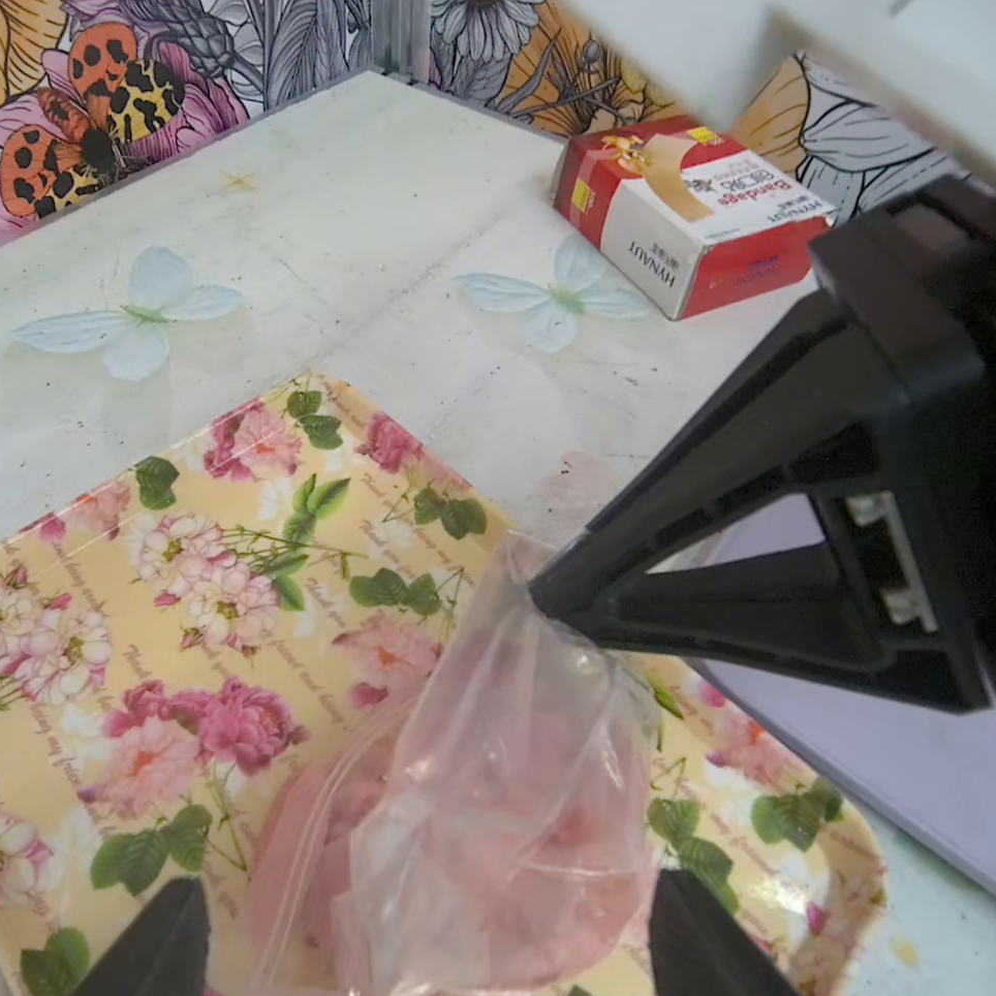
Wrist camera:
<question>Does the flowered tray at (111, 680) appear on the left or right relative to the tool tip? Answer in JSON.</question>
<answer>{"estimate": "left"}</answer>
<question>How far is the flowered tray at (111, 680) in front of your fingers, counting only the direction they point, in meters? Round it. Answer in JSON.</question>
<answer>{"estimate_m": 0.14}</answer>
